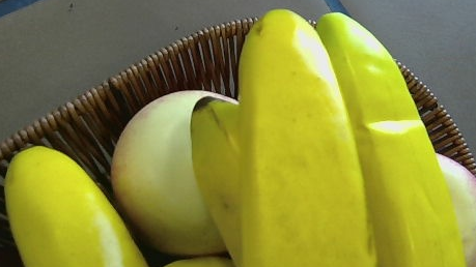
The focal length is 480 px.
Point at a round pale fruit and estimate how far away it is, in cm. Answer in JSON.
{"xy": [154, 182], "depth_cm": 20.4}
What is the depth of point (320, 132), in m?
0.12
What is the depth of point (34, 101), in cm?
27.3
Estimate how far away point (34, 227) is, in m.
0.18
